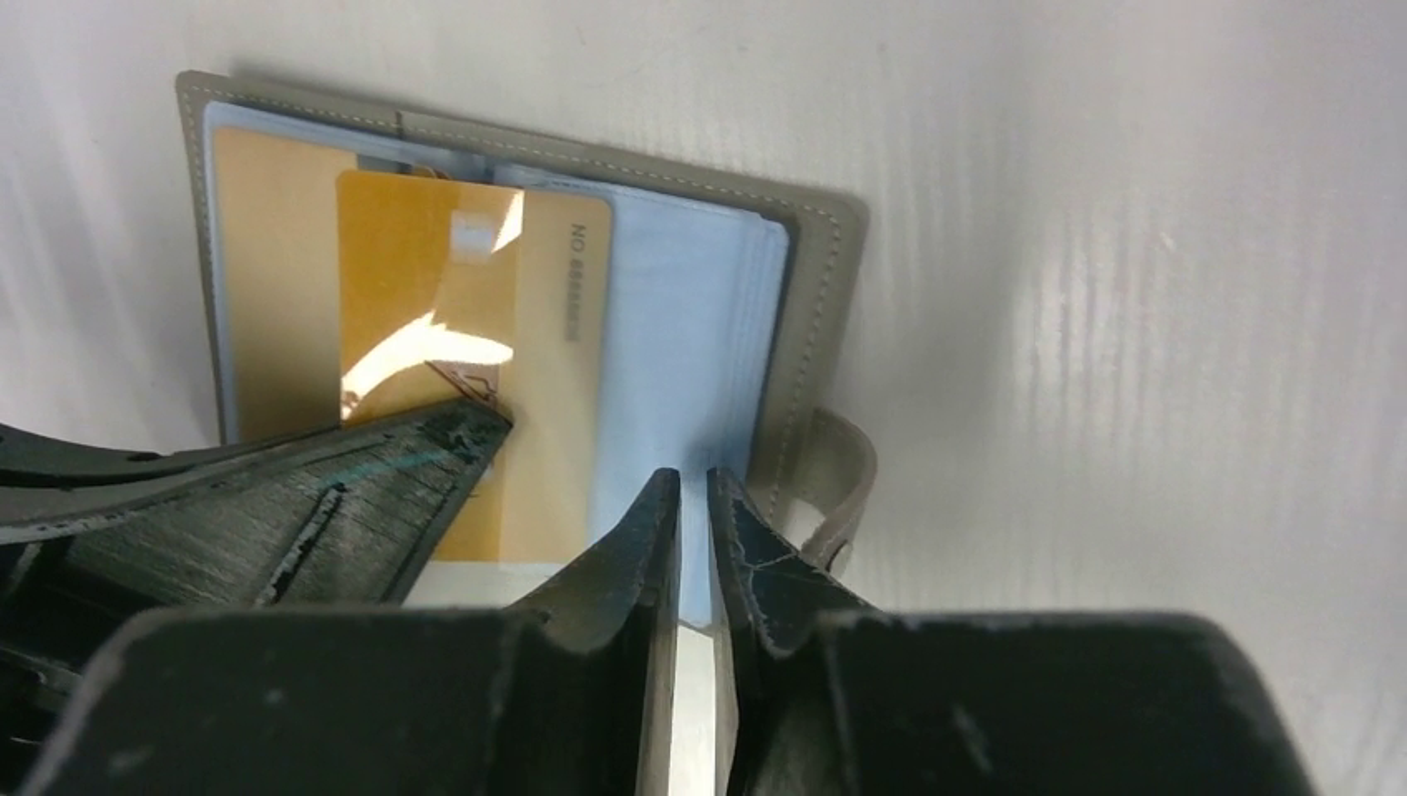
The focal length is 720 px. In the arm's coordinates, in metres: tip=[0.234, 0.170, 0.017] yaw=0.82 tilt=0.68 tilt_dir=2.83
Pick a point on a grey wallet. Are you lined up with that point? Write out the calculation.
Grey wallet: at (813, 455)
Where the gripper would land, going straight down: (701, 471)
Gap right in the image ≈ 0.023 m
Gap up in the image ≈ 0.005 m
Image right, in the arm's axes = (cos(yaw), sin(yaw)) = (cos(0.82), sin(0.82)) = (0.682, 0.731)
Image up, in the arm's axes = (-sin(yaw), cos(yaw)) = (-0.731, 0.682)
Move = gap right × image right + gap up × image up = 0.023 × (0.682, 0.731) + 0.005 × (-0.731, 0.682) = (0.012, 0.020) m
Goal = tip + move = (0.234, 0.170) + (0.012, 0.020) = (0.246, 0.190) m
Distance to move = √(0.012² + 0.020²) = 0.023 m
Lined up (within 0.02 m)? 0.023 ≥ 0.02, so no
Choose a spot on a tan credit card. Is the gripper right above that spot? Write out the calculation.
Tan credit card: at (472, 261)
Where the gripper would land, going straight down: (701, 471)
Gap right in the image ≈ -0.048 m
Gap up in the image ≈ 0.044 m
Image right, in the arm's axes = (cos(yaw), sin(yaw)) = (cos(0.82), sin(0.82)) = (0.682, 0.731)
Image up, in the arm's axes = (-sin(yaw), cos(yaw)) = (-0.731, 0.682)
Move = gap right × image right + gap up × image up = -0.048 × (0.682, 0.731) + 0.044 × (-0.731, 0.682) = (-0.065, -0.005) m
Goal = tip + move = (0.234, 0.170) + (-0.065, -0.005) = (0.169, 0.165) m
Distance to move = √((-0.065)² + (-0.005)²) = 0.065 m
Lined up (within 0.02 m)? 0.065 ≥ 0.02, so no
